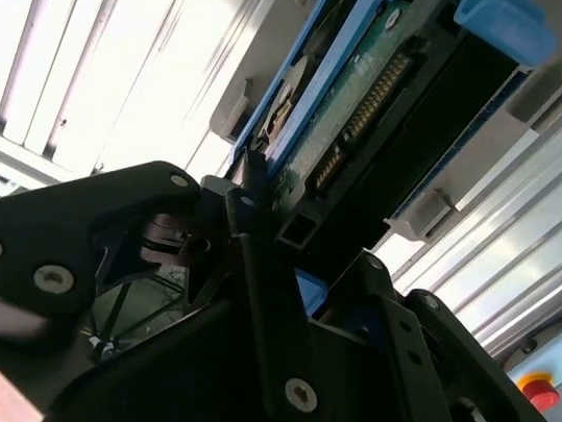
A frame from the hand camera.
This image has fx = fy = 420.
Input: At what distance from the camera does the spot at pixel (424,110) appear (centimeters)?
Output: 10.0 centimeters
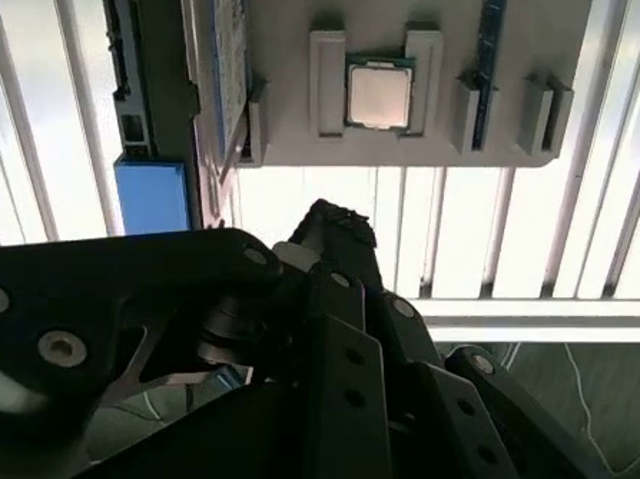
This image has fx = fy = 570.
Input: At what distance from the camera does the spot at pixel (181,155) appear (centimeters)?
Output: 16.6 centimeters
